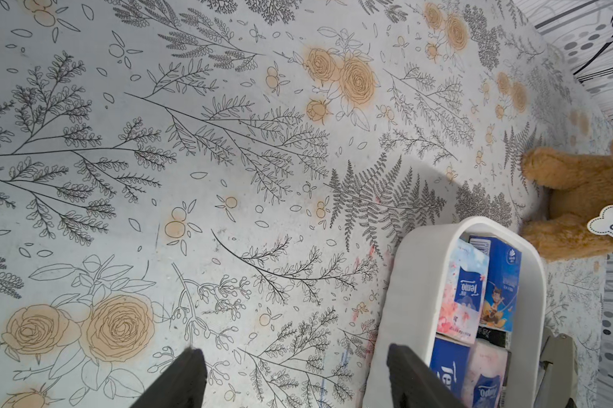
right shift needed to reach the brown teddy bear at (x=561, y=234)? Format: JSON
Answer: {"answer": true}
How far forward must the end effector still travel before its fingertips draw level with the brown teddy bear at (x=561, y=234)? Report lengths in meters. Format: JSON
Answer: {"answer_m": 0.238}
